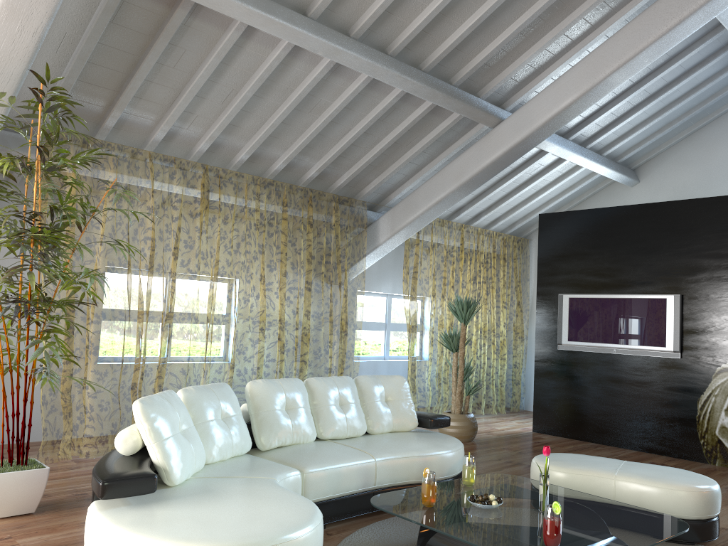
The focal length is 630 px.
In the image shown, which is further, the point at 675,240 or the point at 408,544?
the point at 675,240

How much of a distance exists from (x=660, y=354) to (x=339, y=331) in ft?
19.3

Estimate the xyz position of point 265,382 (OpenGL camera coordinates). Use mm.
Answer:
(-627, -695, -4013)

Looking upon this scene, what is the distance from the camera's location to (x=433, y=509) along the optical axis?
3.07 metres

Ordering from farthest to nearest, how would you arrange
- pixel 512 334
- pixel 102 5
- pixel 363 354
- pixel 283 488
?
pixel 512 334 → pixel 363 354 → pixel 102 5 → pixel 283 488

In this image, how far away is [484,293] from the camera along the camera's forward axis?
20585mm

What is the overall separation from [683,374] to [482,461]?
2.32 metres

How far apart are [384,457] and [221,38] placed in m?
3.22

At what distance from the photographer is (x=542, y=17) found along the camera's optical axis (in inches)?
214

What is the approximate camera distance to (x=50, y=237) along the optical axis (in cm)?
336

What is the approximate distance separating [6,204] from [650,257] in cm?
622

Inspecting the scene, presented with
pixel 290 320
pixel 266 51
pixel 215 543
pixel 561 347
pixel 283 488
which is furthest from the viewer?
pixel 290 320

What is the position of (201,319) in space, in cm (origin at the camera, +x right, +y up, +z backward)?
(-276, -79, -1072)

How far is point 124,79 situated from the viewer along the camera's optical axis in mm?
4817

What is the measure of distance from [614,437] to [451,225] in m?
8.45

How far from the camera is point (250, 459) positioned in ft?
11.8

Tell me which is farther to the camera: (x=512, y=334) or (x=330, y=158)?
(x=512, y=334)

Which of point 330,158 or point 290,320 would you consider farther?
point 290,320

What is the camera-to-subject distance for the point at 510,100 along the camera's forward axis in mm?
6383

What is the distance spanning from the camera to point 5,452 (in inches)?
201

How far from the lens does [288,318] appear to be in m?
11.4

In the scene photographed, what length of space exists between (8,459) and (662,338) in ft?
19.1

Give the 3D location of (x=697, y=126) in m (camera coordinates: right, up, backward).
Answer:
(4.18, 1.83, -7.92)
